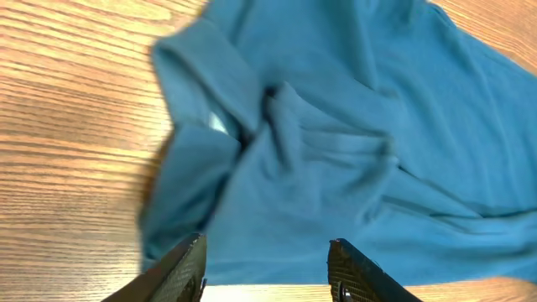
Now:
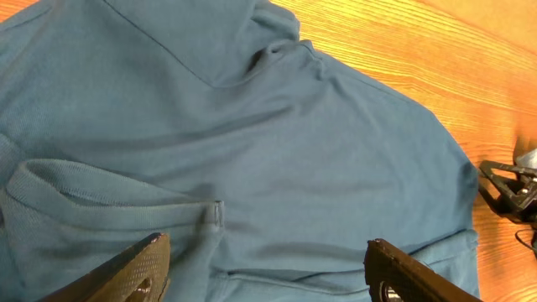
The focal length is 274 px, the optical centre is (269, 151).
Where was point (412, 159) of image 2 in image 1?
[490, 139]
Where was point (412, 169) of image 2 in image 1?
[488, 148]
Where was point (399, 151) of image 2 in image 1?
[480, 128]
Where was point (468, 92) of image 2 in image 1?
out of view
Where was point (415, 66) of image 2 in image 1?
[519, 41]
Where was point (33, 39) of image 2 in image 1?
out of view
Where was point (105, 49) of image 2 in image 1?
out of view
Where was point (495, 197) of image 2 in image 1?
out of view
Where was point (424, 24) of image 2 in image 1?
out of view
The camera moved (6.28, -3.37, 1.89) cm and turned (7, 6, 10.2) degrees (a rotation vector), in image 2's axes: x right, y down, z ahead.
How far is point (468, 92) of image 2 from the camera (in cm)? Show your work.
Match in image 1: out of view, so can't triangulate
Estimated depth ~ 53.0 cm
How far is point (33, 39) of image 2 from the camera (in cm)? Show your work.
Match in image 1: out of view, so can't triangulate
Estimated depth ~ 21.7 cm
